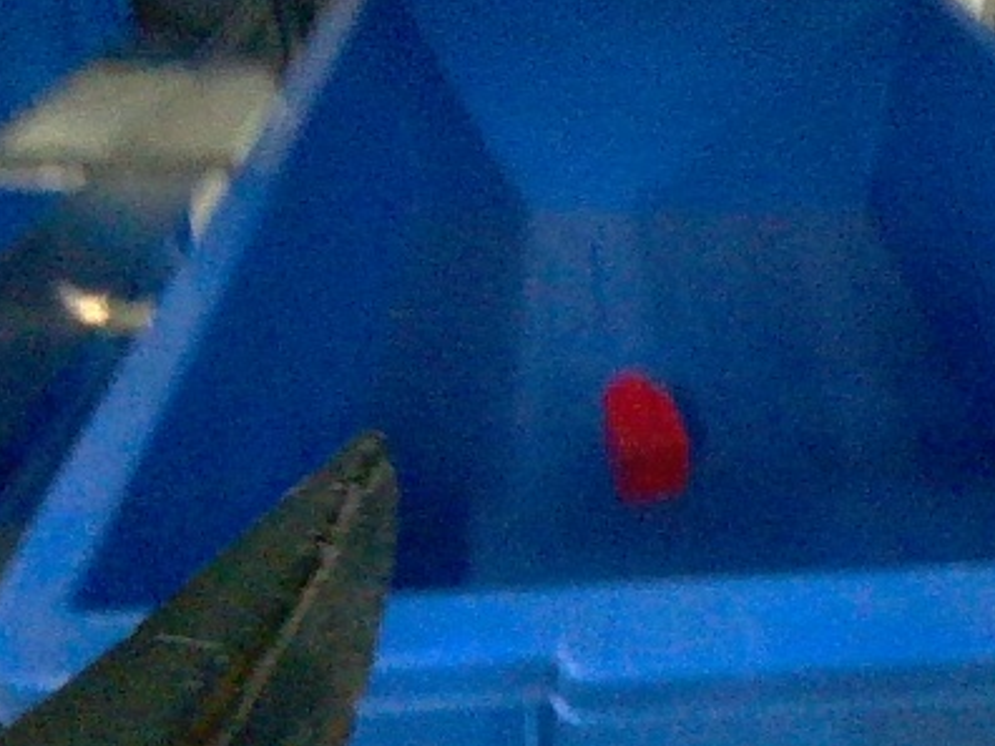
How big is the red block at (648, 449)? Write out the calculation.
Actual size ≈ 6.2 cm
Endpoints: (633, 370), (659, 500)
Size in pixels = √((659 − 633)² + (500 − 370)²) = 133 px
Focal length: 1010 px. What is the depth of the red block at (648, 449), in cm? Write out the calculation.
Distance = focal length × actual size / size in pixels = 1010 × 6.2 / 133 = 47.1 cm
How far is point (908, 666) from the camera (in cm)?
20.1
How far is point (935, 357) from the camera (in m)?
0.558
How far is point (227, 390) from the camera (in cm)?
30.5
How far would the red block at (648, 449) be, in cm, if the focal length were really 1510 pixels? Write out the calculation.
Distance = focal length × actual size / size in pixels = 1510 × 6.2 / 133 = 70.4 cm
